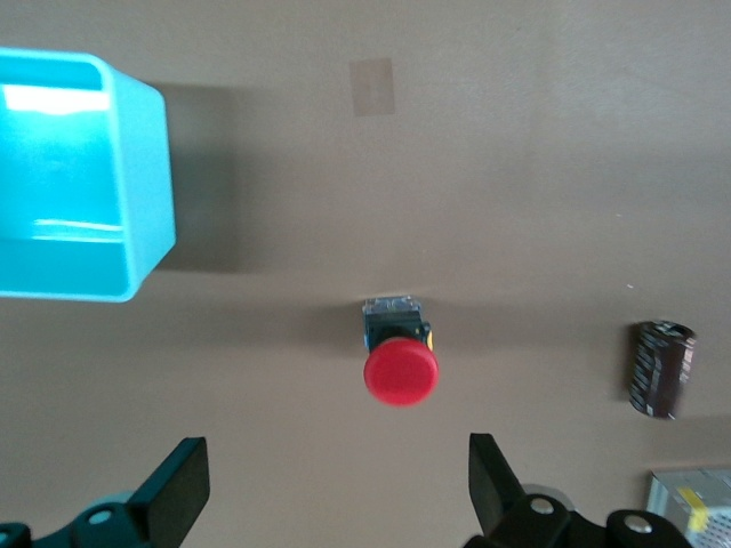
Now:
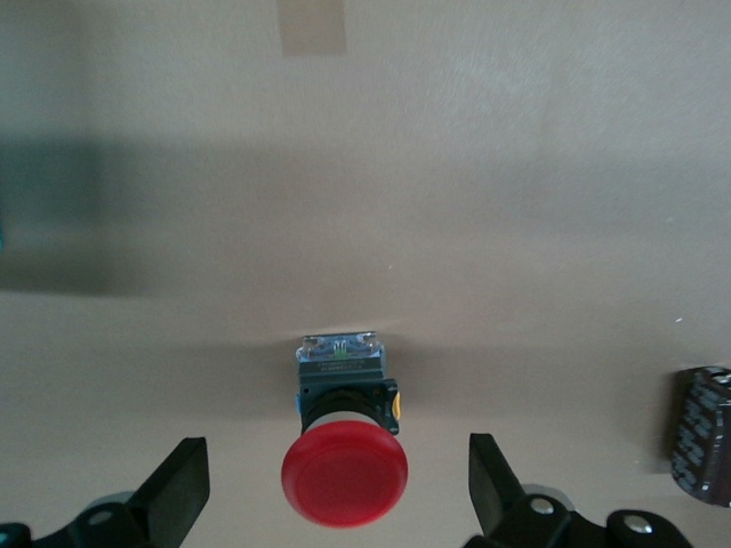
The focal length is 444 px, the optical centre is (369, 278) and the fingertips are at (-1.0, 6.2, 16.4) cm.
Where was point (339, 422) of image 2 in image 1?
[397, 341]
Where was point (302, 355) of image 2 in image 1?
[366, 310]
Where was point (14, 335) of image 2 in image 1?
[177, 300]
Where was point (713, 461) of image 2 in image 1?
[654, 387]
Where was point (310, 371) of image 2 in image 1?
[373, 319]
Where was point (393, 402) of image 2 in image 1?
[428, 338]
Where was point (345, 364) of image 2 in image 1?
[396, 314]
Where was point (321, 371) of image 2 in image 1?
[381, 318]
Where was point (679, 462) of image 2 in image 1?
[633, 390]
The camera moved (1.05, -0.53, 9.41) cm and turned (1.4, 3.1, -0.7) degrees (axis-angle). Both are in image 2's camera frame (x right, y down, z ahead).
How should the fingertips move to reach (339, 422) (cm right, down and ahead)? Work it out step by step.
Same point in image 1: (397, 341)
Lens distortion: small
Corrected for the turn = (397, 341) rotated by (-1.4, -3.1, 0.7) degrees = (372, 352)
Parallax in y = 352 − 422 = -70 px
Pixels from centre = 352 − 278 = 74 px
Depth = (focal length × move down − pixels from centre × move ahead) / parallax = (444 × (-0.53) − 74 × 9.41) / (-70) = (-235.32 − 696.34) / (-70) = -931.66 / (-70) = 13.3 cm
Right of the camera = (x − centre x) × depth / focal length = (339 − 369) × 13.3 / 444 = -0.9 cm
Down from the camera = (y − centre y) × depth / focal length = (422 − 278) × 13.3 / 444 = 4.3 cm
Offset = (right, down, depth) − fingertips = (-0.9, 4.3, 13.3) − (-1.0, 6.2, 16.4) = (0.1, -1.9, -3.1) cm
If I closed now, would that point be between the fingertips? no
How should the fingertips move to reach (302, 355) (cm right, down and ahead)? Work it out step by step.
Same point in image 1: (366, 310)
Lens distortion: small
Corrected for the turn = (366, 310) rotated by (-1.4, -3.1, 0.7) degrees = (341, 321)
Parallax in x = 341 − 302 = 39 px
Pixels from centre = 341 − 369 = -28 px
Depth = (focal length × move right − pixels from centre × move ahead) / parallax = (444 × 1.05 − (-28) × 9.41) / 39 = (466.2 − (-263.48)) / 39 = 729.68 / 39 = 18.7 cm
Right of the camera = (x − centre x) × depth / focal length = (302 − 369) × 18.7 / 444 = -2.8 cm
Down from the camera = (y − centre y) × depth / focal length = (355 − 278) × 18.7 / 444 = 3.2 cm
Offset = (right, down, depth) − fingertips = (-2.8, 3.2, 18.7) − (-1.0, 6.2, 16.4) = (-1.8, -3.0, 2.3) cm
If I closed now, would that point be between the fingertips? no
